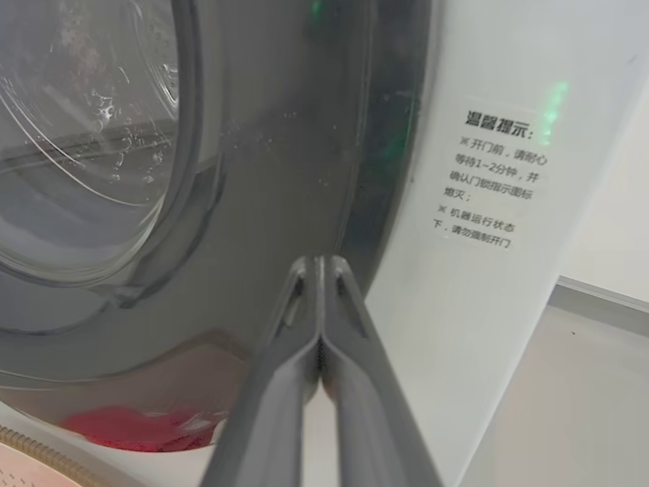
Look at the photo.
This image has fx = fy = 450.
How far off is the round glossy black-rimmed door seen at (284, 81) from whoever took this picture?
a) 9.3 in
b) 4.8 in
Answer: b
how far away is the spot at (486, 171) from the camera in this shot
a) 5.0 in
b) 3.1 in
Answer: a
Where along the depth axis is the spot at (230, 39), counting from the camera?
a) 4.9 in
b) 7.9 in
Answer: a
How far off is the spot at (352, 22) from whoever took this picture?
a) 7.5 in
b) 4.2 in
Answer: b
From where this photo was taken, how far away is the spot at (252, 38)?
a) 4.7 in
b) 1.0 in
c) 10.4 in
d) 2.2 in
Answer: a
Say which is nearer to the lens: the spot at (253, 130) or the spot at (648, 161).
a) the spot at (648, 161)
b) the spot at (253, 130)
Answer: b
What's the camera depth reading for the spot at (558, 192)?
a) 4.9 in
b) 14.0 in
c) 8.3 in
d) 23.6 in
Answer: a
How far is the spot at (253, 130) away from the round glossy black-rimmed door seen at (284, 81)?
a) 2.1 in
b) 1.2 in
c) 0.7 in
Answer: c
